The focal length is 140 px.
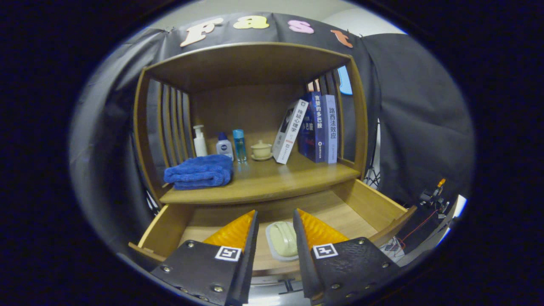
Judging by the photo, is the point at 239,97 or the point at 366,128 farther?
the point at 239,97

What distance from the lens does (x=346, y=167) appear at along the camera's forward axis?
37.2 cm

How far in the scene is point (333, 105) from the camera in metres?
0.37

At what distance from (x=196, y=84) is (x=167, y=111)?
0.563 feet

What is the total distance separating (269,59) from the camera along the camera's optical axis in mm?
290

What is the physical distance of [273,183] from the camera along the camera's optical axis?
1.041 feet

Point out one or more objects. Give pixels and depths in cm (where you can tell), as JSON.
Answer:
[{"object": "countertop", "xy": [272, 180], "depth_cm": 33.4}, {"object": "soap dish", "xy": [282, 240]}]

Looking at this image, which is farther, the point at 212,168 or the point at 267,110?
the point at 267,110

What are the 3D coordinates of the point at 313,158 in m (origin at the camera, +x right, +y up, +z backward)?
(0.128, 0.002, -0.456)

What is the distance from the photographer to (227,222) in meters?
0.32

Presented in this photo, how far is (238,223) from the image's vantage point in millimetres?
110

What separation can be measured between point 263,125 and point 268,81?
0.22 meters

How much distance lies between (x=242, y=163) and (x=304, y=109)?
30.7 cm

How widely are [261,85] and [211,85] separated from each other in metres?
0.22

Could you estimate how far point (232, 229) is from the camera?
9.9cm

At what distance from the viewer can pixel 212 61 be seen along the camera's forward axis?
250 mm

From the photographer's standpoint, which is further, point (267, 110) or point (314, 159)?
point (267, 110)

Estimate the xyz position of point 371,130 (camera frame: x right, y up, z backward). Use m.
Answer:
(0.686, 0.228, -0.795)
